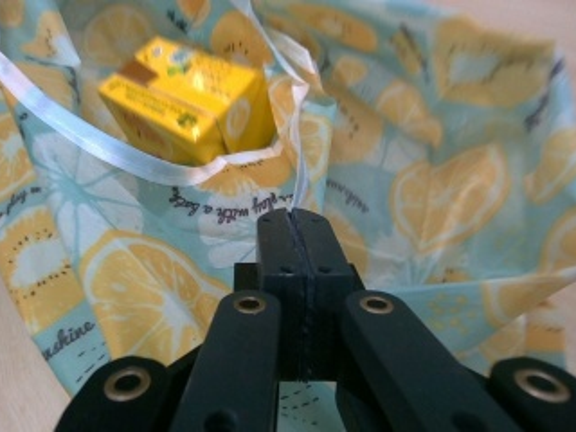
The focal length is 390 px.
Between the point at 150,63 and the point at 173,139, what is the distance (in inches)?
1.64

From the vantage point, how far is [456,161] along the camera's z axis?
0.704ft

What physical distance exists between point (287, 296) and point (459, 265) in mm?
144

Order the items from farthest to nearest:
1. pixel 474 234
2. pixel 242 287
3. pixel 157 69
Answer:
pixel 474 234, pixel 157 69, pixel 242 287

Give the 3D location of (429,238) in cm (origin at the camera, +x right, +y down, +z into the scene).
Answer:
(7.2, 1.2, 20.8)

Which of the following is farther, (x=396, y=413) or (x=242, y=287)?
(x=242, y=287)

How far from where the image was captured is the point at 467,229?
20.1 cm

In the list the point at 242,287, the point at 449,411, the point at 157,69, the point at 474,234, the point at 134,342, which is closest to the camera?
the point at 449,411

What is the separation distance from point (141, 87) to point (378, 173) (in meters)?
0.13

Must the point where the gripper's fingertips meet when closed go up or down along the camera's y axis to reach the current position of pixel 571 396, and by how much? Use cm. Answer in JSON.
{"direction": "down", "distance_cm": 1.8}

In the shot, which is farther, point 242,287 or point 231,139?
point 231,139

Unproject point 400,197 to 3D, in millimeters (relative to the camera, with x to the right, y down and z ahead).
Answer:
(61, -10, 219)

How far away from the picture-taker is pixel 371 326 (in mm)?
66

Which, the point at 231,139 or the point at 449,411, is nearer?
the point at 449,411

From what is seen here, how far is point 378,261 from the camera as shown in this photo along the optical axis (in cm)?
20.7

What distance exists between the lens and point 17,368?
21.4cm

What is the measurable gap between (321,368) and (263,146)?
0.375 ft

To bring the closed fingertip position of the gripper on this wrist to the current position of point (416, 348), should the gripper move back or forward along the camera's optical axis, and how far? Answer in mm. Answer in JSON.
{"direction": "back", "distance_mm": 52}

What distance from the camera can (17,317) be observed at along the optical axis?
0.23 meters

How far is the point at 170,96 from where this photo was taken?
0.15 metres

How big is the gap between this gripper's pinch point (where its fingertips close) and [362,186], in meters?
0.12

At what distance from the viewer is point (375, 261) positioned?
20.7 centimetres

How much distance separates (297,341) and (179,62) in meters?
0.13

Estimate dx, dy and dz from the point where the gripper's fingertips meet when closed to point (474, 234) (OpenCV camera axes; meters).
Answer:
(0.091, 0.003, 0.086)

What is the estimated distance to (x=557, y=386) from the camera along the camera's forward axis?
0.06m

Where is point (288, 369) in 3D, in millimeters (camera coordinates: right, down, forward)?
(0, 32, 82)

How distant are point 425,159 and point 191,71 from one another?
0.14 meters
